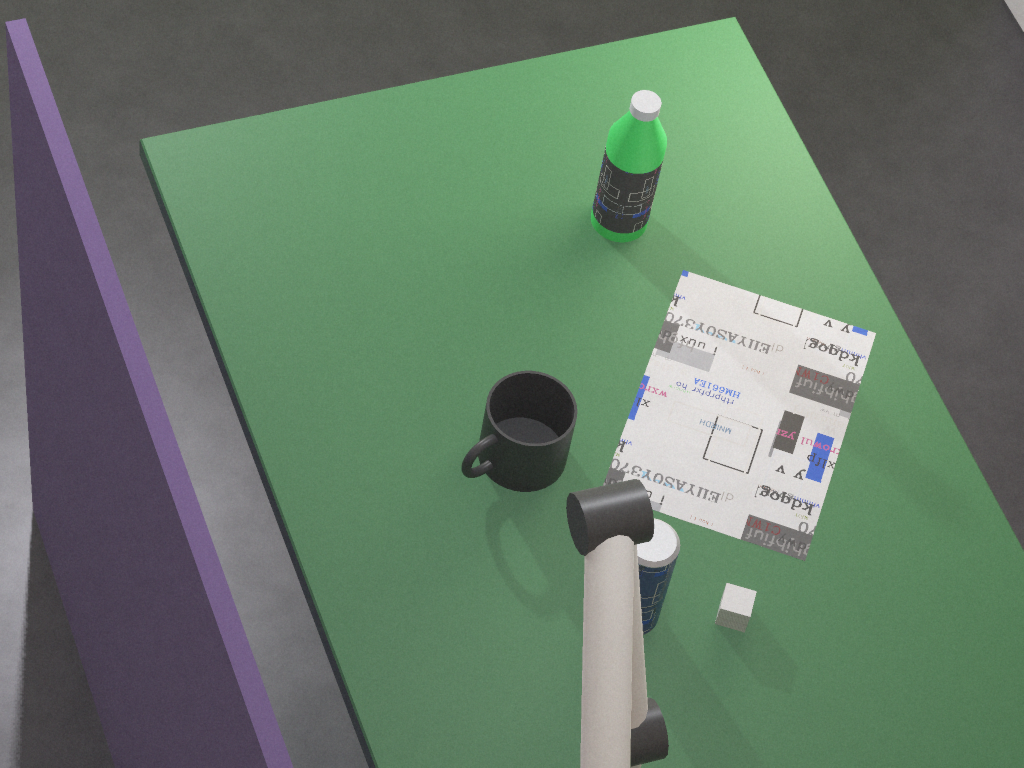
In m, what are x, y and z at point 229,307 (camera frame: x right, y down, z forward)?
(-0.285, -0.077, 2.754)

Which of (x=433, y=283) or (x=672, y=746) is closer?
(x=672, y=746)

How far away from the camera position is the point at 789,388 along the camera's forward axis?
2774 mm

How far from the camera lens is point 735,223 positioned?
9.487 feet

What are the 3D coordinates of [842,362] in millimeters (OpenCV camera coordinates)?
(339, -22, 2801)

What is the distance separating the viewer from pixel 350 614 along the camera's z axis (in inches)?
100.99

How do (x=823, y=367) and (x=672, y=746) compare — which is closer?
(x=672, y=746)

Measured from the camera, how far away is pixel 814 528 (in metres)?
2.680

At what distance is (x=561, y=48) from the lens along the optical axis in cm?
392.9

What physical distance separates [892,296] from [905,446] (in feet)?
3.314

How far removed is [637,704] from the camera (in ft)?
7.490

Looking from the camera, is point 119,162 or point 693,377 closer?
point 693,377

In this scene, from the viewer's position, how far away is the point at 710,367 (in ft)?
9.115

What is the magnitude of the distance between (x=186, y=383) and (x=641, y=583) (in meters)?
1.166

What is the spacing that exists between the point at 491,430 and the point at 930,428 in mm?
467

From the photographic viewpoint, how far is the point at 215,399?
11.522ft

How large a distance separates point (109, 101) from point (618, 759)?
185.1cm

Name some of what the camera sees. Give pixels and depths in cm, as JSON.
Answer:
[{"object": "block", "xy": [735, 607], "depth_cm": 258.3}]
